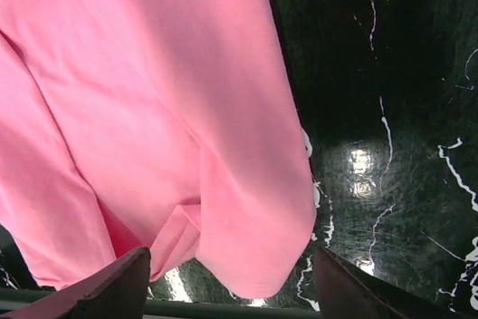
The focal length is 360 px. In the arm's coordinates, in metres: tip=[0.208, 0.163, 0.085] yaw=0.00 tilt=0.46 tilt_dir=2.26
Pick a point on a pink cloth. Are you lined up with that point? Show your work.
Pink cloth: at (117, 120)
Where the gripper would land: (259, 200)
Error right in the picture ≈ -0.094 m
Error up in the picture ≈ 0.031 m
Picture right, in the arm's axes = (cos(yaw), sin(yaw)) = (cos(0.00), sin(0.00)) = (1.000, 0.000)
Picture up, in the arm's axes = (-sin(yaw), cos(yaw)) = (0.000, 1.000)
Move = error right * picture right + error up * picture up = -0.094 * (1.000, 0.000) + 0.031 * (0.000, 1.000) = (-0.094, 0.031) m
New position = tip + move = (0.208, 0.163) + (-0.094, 0.031) = (0.114, 0.194) m
Length of the move = sqrt((-0.094)^2 + 0.031^2) = 0.099 m
Lined up (within 0.02 m)? 0.099 >= 0.02, so no
